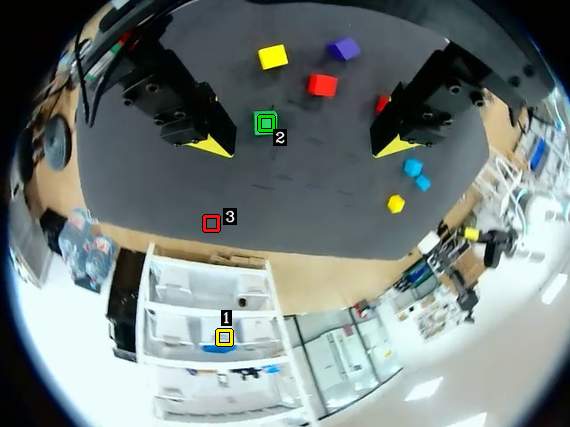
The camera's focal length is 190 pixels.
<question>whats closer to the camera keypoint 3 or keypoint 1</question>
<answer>keypoint 3</answer>
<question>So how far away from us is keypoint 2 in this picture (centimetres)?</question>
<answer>~22.9 cm</answer>
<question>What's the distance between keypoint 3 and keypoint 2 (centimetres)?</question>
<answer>~23.9 cm</answer>
